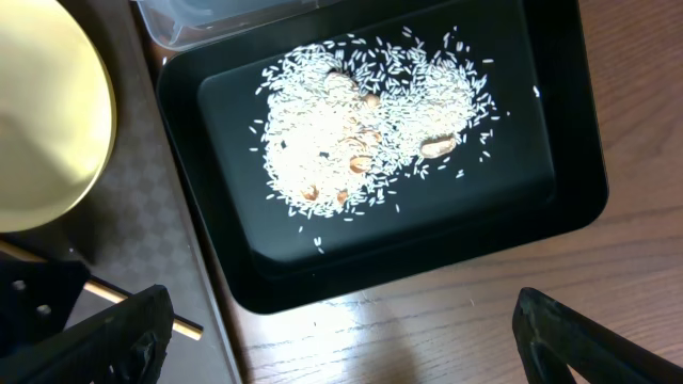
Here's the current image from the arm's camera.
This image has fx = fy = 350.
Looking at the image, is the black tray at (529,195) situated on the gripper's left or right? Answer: Right
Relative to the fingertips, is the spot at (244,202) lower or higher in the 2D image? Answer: Higher
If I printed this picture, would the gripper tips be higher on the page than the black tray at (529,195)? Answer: No
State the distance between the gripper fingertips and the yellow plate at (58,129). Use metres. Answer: 0.283 m
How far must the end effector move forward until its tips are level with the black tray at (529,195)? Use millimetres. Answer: 176 mm
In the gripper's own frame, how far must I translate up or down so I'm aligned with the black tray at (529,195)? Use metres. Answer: Down 0.046 m
